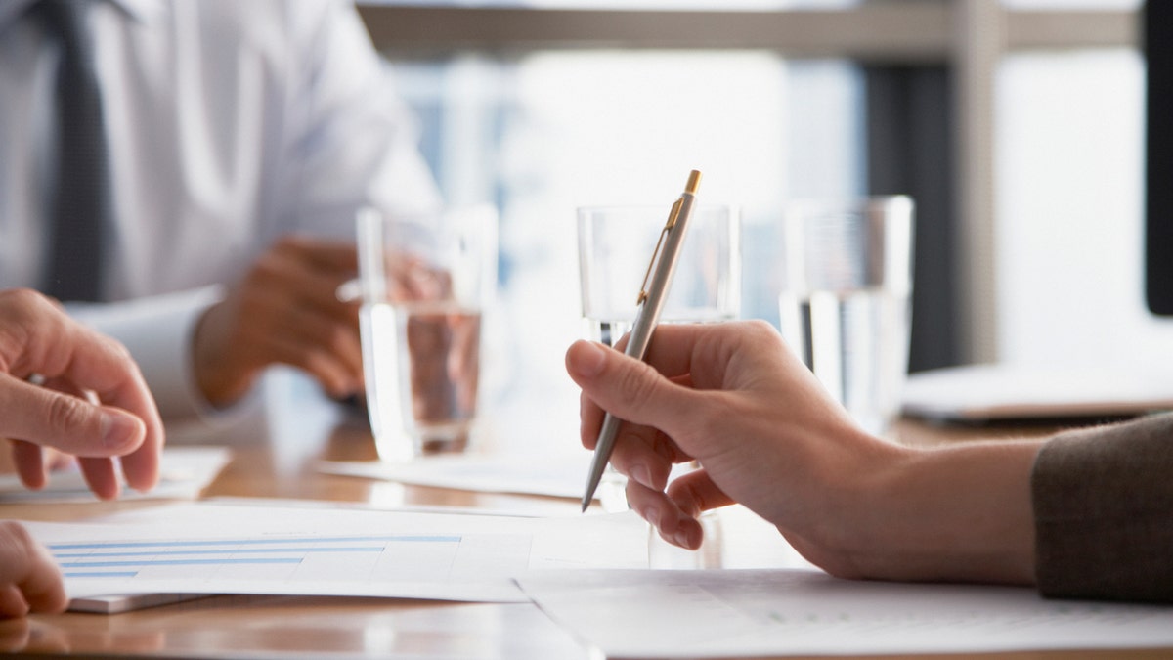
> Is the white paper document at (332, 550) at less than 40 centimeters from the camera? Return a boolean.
False
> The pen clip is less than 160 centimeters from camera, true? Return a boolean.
True
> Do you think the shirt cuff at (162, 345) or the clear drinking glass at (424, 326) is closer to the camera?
The clear drinking glass.
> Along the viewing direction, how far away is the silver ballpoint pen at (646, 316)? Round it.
64 centimeters.
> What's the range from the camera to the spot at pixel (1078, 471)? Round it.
58 centimeters.
